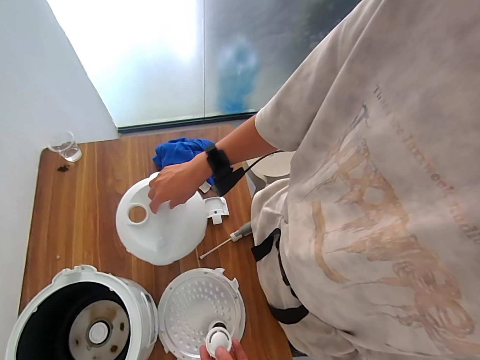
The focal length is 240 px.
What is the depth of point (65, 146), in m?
0.675
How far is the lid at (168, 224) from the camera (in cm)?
53.6
